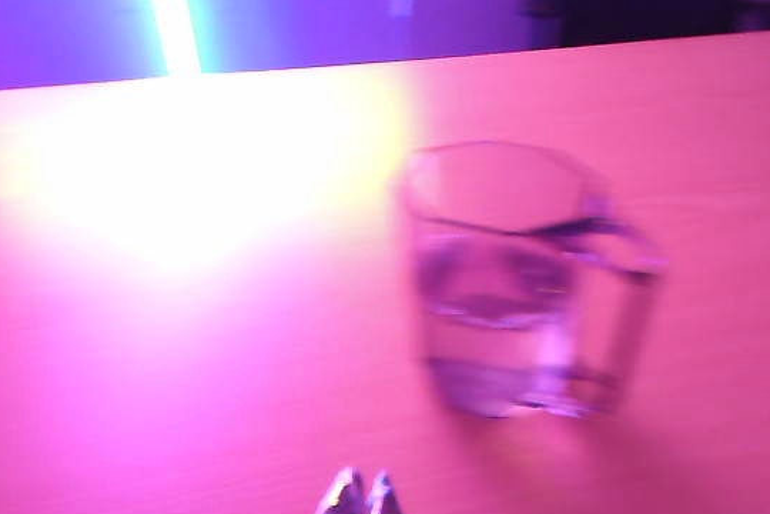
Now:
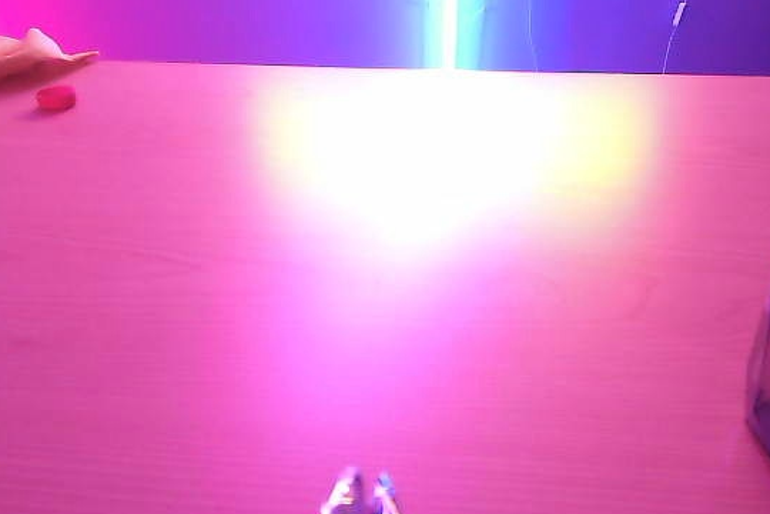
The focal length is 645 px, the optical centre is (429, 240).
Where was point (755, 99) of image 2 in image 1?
[443, 78]
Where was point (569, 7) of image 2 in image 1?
[294, 4]
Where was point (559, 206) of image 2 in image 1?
[257, 206]
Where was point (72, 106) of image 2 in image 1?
out of view
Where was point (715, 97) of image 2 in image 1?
[409, 81]
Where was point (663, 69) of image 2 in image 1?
[395, 57]
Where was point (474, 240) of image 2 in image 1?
[163, 258]
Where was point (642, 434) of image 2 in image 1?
[328, 415]
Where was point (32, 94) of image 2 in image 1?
out of view
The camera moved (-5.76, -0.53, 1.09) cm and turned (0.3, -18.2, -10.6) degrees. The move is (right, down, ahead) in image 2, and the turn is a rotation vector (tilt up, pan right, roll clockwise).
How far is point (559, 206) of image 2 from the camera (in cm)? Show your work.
Same point in image 1: (257, 206)
Lens distortion: small
With the camera's turn undone = (257, 206) rotated by (-0.3, 18.2, 10.6) degrees = (473, 199)
Shift in x = 473 - 559 = -86 px
Pixels from centre = 473 - 429 = 44 px
Depth = (focal length × move right - pixels from centre × move ahead) / shift = (645 × (-5.76) - 44 × 1.09) / (-86) = (-3715.2 - 47.96) / (-86) = -3763.16 / (-86) = 43.8 cm
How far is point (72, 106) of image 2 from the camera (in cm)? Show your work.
Same point in image 1: out of view, so can't triangulate
Estimated depth ≈ 59.6 cm
